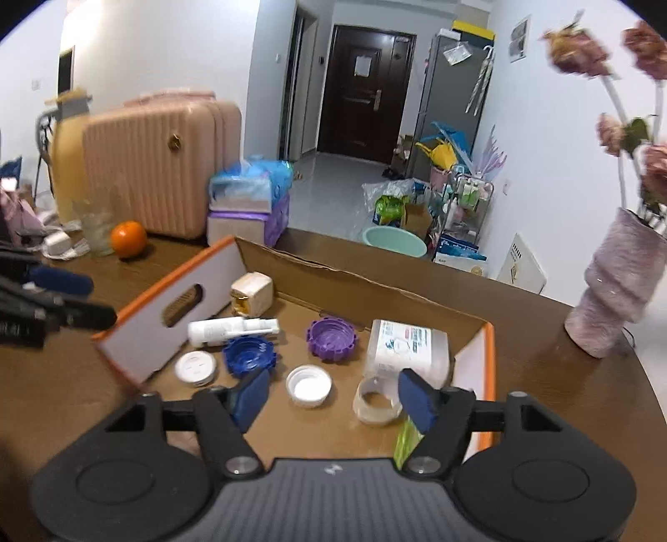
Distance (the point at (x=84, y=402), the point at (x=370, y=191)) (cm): 261
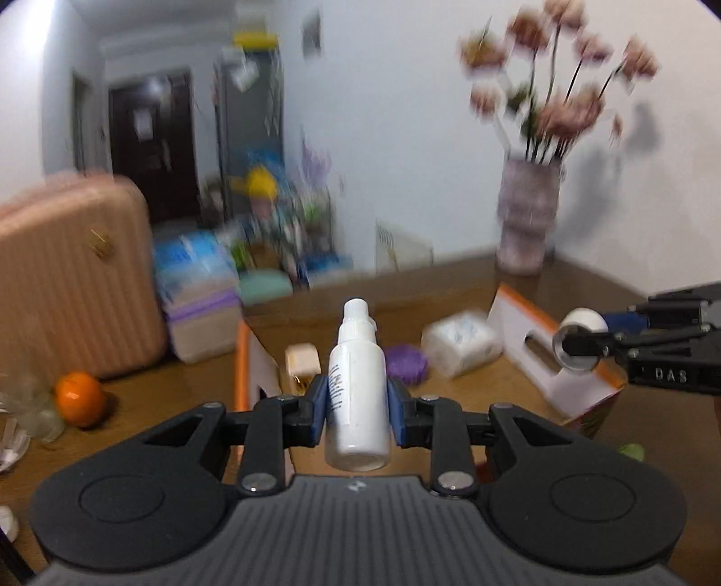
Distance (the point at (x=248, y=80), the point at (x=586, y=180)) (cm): 271
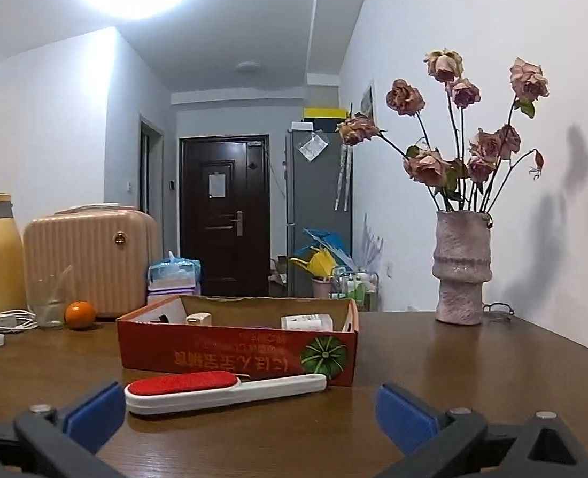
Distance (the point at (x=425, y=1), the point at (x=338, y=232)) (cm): 223
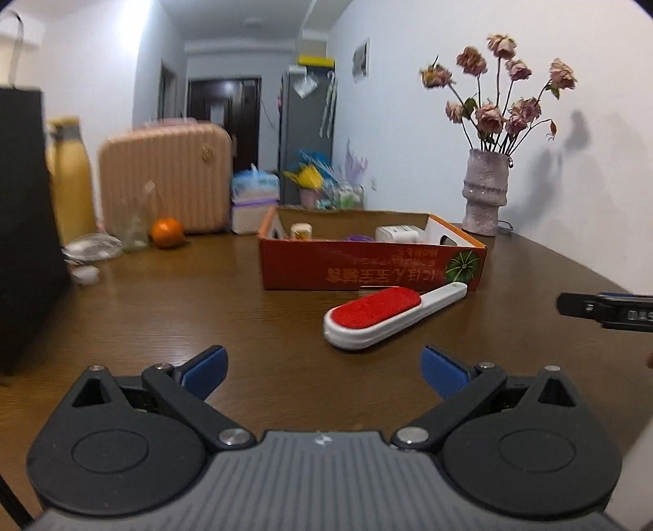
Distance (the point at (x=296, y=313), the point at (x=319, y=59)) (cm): 341
